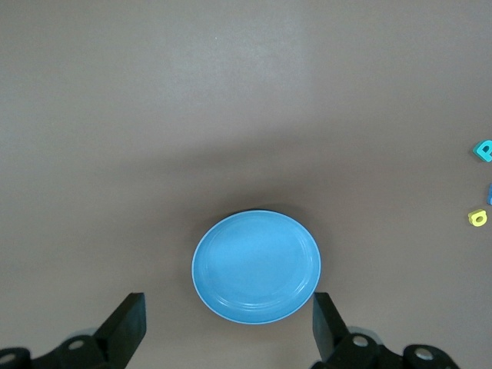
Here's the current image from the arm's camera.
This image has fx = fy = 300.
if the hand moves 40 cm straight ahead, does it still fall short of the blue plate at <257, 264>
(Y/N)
N.
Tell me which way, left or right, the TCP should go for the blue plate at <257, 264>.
Right.
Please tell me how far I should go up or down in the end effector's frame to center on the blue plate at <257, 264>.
8.8 cm down.
